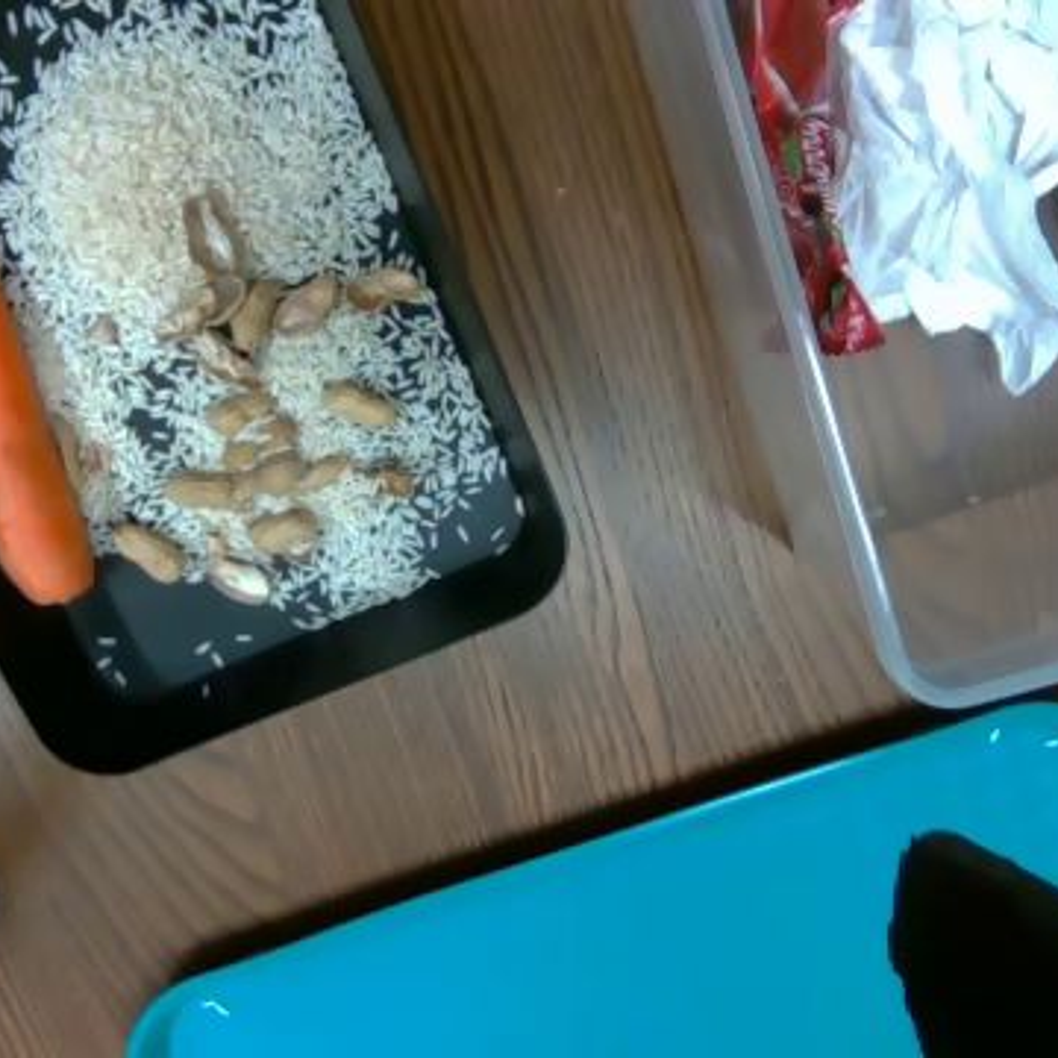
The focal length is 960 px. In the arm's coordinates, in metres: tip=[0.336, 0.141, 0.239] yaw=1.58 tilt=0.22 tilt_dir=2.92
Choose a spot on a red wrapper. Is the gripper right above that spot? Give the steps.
Red wrapper: at (797, 92)
Spot straight below the gripper: (407, 462)
Gap right in the image ≈ 0.111 m
Gap up in the image ≈ 0.115 m
Image right, in the arm's axes = (cos(yaw), sin(yaw)) = (cos(1.58), sin(1.58)) = (-0.009, 1.000)
Image up, in the arm's axes = (-sin(yaw), cos(yaw)) = (-1.000, -0.009)
Move = gap right · image right + gap up · image up = 0.111 · (-0.009, 1.000) + 0.115 · (-1.000, -0.009) = (-0.116, 0.110) m
New position = tip + move = (0.336, 0.141) + (-0.116, 0.110) = (0.220, 0.251) m
Length of the move = √((-0.116)² + 0.110²) = 0.160 m
Lined up (within 0.02 m)? 0.160 ≥ 0.02, so no
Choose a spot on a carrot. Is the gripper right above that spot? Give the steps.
Carrot: at (33, 518)
Spot straight below the gripper: (407, 462)
Gap right in the image ≈ -0.121 m
Gap up in the image ≈ -0.016 m
Image right, in the arm's axes = (cos(yaw), sin(yaw)) = (cos(1.58), sin(1.58)) = (-0.009, 1.000)
Image up, in the arm's axes = (-sin(yaw), cos(yaw)) = (-1.000, -0.009)
Move = gap right · image right + gap up · image up = -0.121 · (-0.009, 1.000) + (-0.016) · (-1.000, -0.009) = (0.017, -0.121) m
New position = tip + move = (0.336, 0.141) + (0.017, -0.121) = (0.353, 0.020) m
Length of the move = √(0.017² + (-0.121)²) = 0.122 m
Lined up (within 0.02 m)? 0.122 ≥ 0.02, so no
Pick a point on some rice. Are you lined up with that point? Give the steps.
Rice: at (189, 101)
Spot straight below the gripper: (407, 462)
Gap right in the image ≈ -0.068 m
Gap up in the image ≈ 0.115 m
Image right, in the arm's axes = (cos(yaw), sin(yaw)) = (cos(1.58), sin(1.58)) = (-0.009, 1.000)
Image up, in the arm's axes = (-sin(yaw), cos(yaw)) = (-1.000, -0.009)
Move = gap right · image right + gap up · image up = -0.068 · (-0.009, 1.000) + 0.115 · (-1.000, -0.009) = (-0.114, -0.069) m
New position = tip + move = (0.336, 0.141) + (-0.114, -0.069) = (0.222, 0.072) m
Length of the move = √((-0.114)² + (-0.069)²) = 0.133 m
Lined up (within 0.02 m)? 0.133 ≥ 0.02, so no
